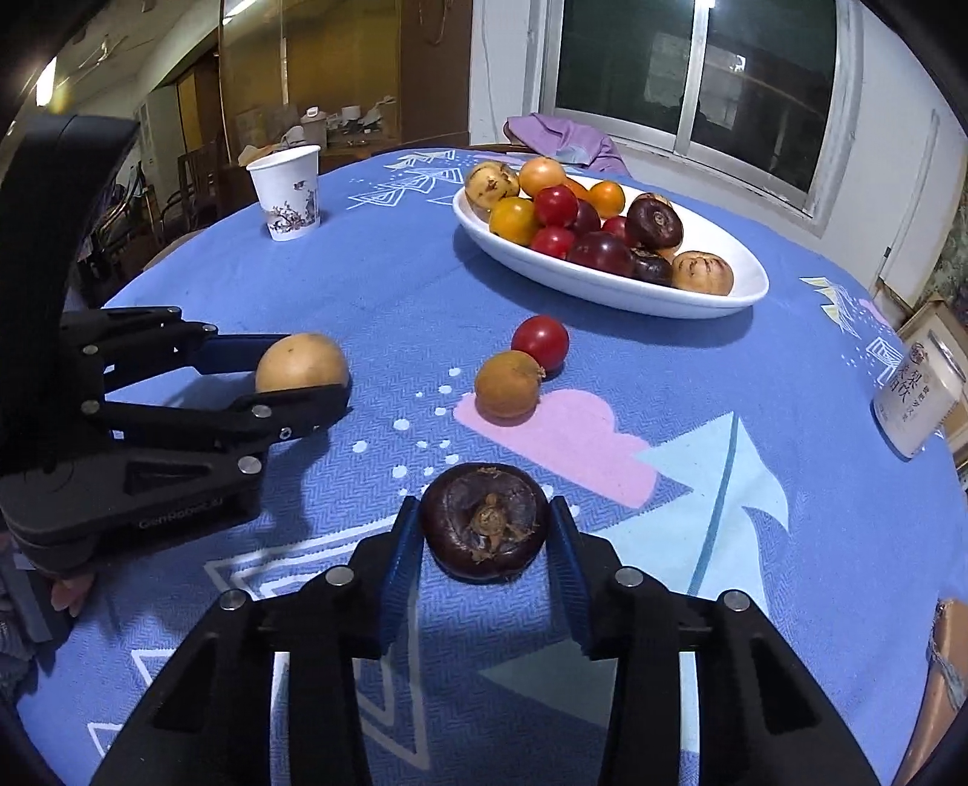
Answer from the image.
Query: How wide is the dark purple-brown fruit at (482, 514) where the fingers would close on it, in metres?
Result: 0.039
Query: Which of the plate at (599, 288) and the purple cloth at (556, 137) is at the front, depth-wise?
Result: plate
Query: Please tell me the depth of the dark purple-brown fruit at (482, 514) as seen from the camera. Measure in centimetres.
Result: 11.0
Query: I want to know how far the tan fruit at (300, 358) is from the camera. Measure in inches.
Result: 5.6
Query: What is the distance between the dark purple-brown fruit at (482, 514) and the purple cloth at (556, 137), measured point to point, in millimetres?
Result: 1146
